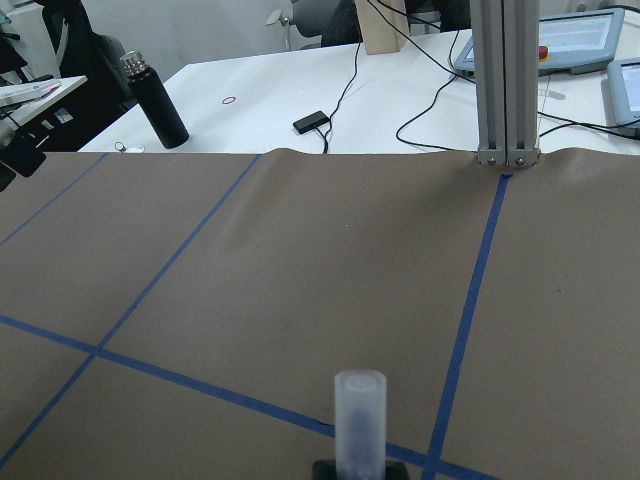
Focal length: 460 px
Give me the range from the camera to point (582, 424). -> Maybe 0.34 m.
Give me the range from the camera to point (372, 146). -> Maybe 0.90 m.
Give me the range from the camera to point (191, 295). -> Maybe 0.57 m.
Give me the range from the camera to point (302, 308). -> Maybe 0.50 m.
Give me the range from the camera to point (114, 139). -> Maybe 1.28 m.
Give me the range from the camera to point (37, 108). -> Maybe 1.79 m.
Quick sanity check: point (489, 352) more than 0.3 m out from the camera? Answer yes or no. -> yes
